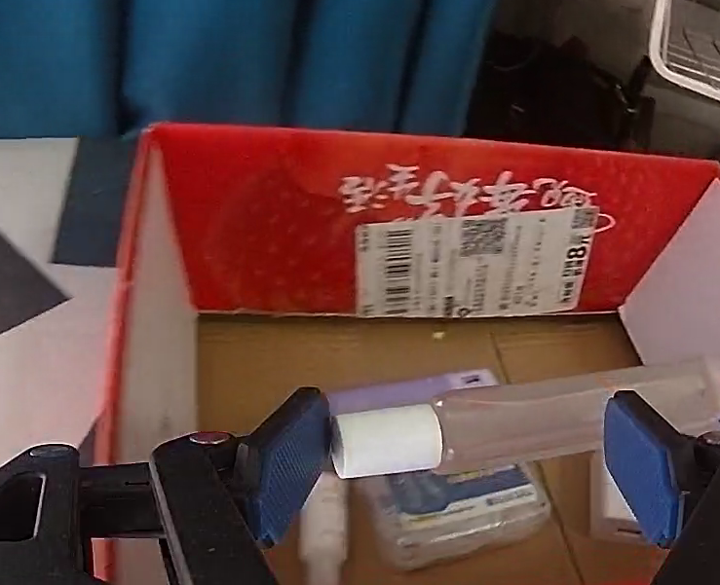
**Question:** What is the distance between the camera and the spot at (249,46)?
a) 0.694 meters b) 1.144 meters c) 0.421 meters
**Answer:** c

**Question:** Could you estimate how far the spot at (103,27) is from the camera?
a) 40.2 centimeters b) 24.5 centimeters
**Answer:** a

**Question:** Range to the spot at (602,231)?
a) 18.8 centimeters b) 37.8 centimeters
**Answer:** b

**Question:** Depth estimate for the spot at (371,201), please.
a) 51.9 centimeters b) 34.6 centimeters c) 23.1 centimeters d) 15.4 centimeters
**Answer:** b

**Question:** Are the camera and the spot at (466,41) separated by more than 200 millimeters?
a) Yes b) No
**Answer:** a

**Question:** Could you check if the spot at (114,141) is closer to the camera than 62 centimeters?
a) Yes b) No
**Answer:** a

